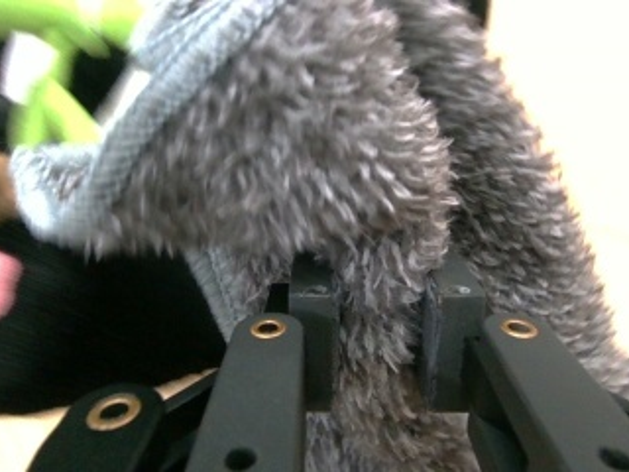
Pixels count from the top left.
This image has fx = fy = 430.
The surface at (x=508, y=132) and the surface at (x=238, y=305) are 6.9cm apart.
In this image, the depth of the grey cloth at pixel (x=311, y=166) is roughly 7.8cm.
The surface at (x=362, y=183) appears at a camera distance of 7.7cm.
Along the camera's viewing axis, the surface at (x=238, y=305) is 9.4cm out.
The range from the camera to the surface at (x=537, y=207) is 9.0cm.
